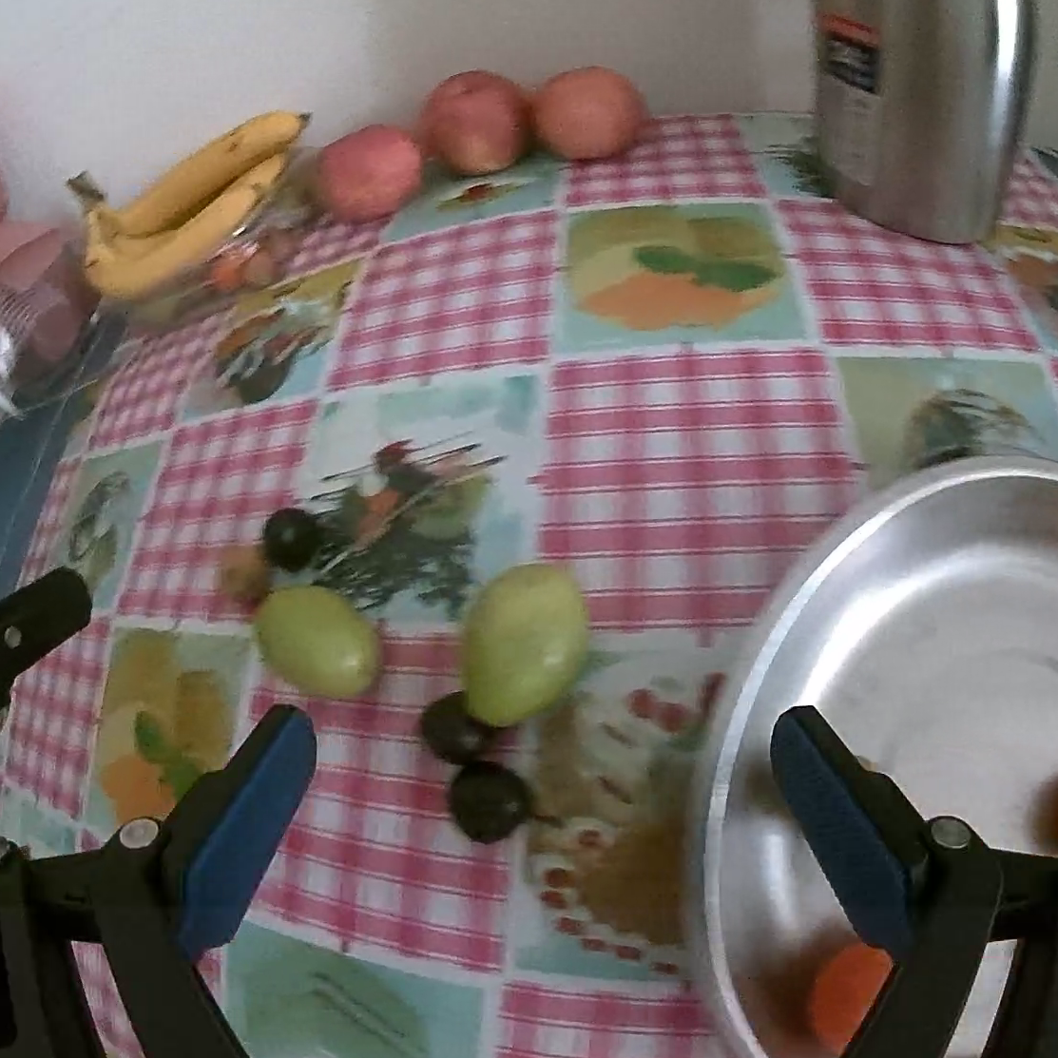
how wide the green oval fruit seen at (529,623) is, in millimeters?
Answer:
Somewhere near 39 millimeters.
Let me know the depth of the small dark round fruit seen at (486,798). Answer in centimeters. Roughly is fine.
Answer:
17 centimeters from the camera.
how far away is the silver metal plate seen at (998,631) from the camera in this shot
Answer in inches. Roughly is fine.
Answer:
Somewhere near 6 inches.
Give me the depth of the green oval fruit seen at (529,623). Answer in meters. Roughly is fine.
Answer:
The depth is 0.18 meters.
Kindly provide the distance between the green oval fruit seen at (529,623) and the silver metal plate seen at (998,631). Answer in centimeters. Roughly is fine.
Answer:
17 centimeters
